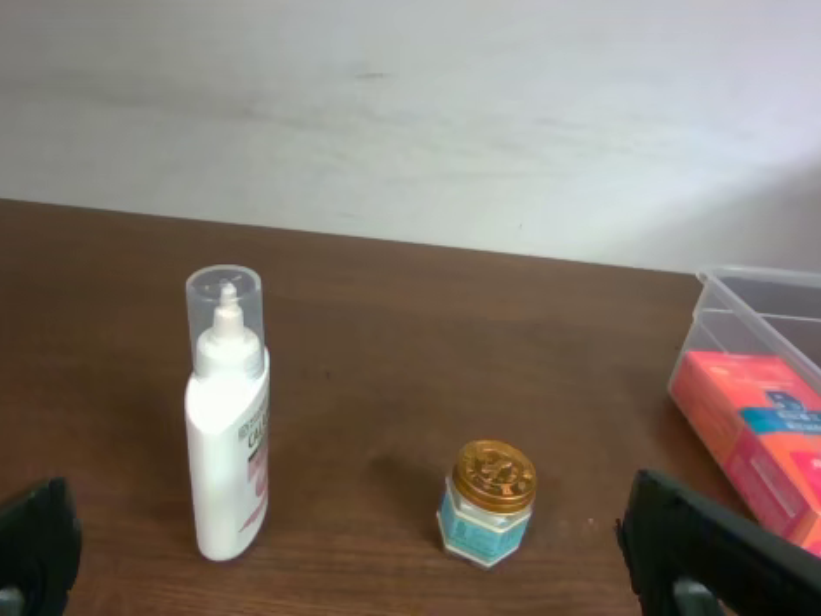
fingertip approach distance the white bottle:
11.8 cm
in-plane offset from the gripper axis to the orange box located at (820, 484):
23.9 cm right, then 13.9 cm down
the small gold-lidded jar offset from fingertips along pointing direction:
12.3 cm
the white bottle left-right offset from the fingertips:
5.1 cm left
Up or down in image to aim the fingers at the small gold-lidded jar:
Down
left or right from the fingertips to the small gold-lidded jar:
Right
